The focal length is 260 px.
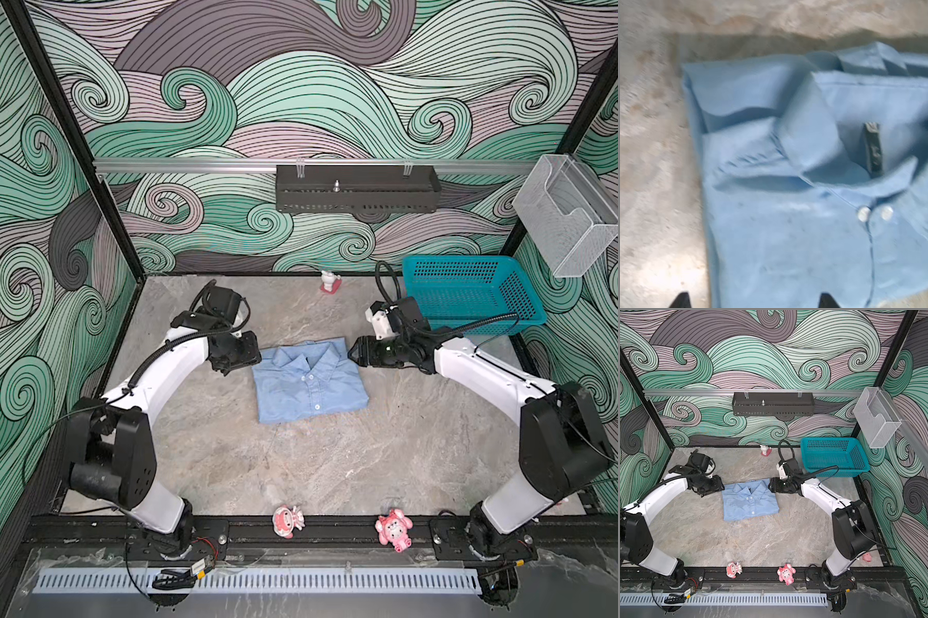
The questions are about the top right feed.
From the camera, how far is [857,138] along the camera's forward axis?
0.216 metres

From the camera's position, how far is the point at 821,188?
0.192 meters

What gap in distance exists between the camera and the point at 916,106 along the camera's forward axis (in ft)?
0.757

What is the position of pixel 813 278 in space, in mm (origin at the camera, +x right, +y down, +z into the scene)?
(29, 90, 206)

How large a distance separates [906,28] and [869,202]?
0.166 m

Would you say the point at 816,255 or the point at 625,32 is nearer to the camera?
the point at 625,32

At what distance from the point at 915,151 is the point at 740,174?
155mm

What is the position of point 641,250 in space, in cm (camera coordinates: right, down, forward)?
(-10.1, 6.8, 19.2)

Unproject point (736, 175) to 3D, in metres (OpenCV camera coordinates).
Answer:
(-0.025, 0.013, 0.170)

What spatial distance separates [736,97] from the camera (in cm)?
17.3

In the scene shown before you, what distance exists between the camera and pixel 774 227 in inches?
7.28

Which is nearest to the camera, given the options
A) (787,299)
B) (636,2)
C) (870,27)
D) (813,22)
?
(636,2)

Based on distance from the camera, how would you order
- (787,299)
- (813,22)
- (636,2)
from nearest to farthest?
(636,2) → (787,299) → (813,22)

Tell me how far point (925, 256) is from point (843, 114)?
0.145 metres

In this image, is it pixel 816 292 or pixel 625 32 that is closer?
pixel 625 32

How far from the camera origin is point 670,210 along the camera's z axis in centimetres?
19.7

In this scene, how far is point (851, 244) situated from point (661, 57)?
19.7cm

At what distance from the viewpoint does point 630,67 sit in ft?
0.567

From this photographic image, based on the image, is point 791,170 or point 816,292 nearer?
point 791,170

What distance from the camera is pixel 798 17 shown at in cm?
21.8

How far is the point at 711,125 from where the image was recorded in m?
0.166

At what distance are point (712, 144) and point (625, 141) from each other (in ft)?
0.227

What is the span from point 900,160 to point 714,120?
0.161 metres
